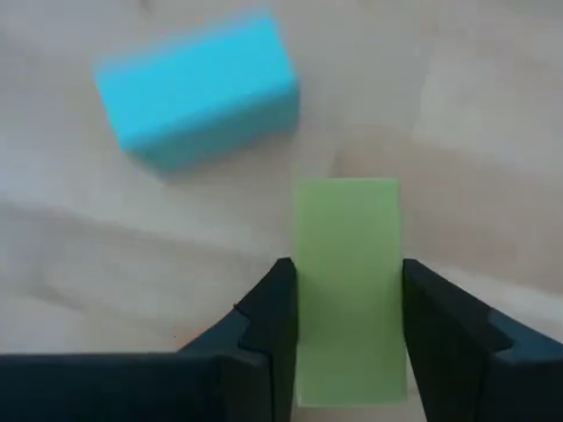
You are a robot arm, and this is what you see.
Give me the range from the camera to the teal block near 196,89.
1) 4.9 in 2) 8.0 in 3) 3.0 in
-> 1)
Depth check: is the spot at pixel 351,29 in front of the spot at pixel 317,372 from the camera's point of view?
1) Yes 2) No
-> 2)
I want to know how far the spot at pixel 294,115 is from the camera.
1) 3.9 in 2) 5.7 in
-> 2)
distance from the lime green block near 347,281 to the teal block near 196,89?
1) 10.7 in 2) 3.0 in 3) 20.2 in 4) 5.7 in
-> 2)
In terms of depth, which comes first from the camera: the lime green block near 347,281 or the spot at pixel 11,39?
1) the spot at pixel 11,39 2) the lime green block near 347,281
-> 2)
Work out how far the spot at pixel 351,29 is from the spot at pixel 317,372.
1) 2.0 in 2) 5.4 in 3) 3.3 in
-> 2)
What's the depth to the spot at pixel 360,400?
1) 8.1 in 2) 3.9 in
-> 2)
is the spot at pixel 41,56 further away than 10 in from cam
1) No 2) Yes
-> 1)
